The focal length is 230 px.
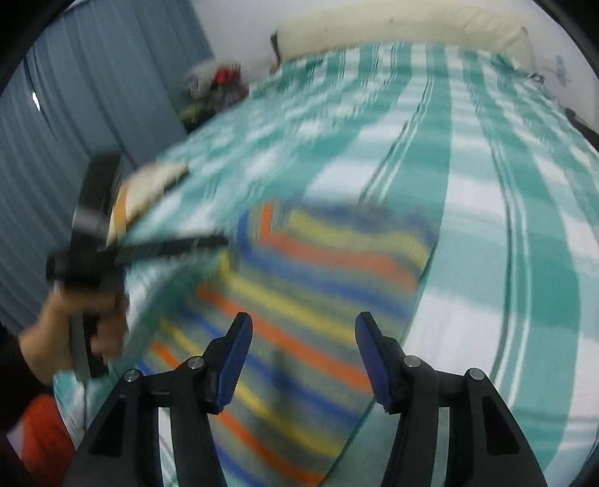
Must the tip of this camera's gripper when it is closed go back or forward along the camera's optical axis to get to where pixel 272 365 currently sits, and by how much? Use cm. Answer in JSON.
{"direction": "forward", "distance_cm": 2.8}

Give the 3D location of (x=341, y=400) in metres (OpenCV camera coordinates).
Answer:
(0.025, 0.095, 0.130)

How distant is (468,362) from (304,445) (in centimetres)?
12.3

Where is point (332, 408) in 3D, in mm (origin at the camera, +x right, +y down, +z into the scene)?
(19, 100, 128)

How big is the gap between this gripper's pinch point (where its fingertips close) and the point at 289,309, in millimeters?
56

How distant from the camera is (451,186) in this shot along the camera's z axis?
8.72 inches

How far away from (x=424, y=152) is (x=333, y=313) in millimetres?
274

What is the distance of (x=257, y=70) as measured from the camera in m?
1.325

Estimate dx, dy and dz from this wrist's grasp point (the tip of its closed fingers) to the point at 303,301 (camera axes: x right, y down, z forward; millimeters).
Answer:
(-1, 0, 56)

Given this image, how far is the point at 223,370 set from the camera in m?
0.074

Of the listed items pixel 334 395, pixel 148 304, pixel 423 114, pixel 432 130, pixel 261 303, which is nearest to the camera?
pixel 334 395

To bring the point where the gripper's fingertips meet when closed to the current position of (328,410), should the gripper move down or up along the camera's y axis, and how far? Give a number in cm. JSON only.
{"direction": "down", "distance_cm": 6.4}

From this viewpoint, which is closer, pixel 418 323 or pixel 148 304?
pixel 418 323

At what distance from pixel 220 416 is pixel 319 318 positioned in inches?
4.44

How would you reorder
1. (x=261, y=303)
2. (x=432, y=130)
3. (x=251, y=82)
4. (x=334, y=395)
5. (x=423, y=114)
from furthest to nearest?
1. (x=251, y=82)
2. (x=423, y=114)
3. (x=432, y=130)
4. (x=261, y=303)
5. (x=334, y=395)

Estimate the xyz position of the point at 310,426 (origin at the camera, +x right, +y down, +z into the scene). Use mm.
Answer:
(4, 111, 122)

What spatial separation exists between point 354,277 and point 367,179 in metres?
0.146

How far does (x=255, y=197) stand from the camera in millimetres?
309

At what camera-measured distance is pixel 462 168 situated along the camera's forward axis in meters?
0.239

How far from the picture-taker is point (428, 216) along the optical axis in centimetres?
20.2

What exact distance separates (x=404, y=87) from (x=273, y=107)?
19.09 inches

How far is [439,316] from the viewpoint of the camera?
14.4 centimetres

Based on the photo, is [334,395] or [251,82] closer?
[334,395]

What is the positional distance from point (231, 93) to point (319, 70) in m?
1.008

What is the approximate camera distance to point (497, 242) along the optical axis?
16.0 cm

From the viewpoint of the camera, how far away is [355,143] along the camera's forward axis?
349mm

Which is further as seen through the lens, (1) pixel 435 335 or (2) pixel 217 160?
(2) pixel 217 160
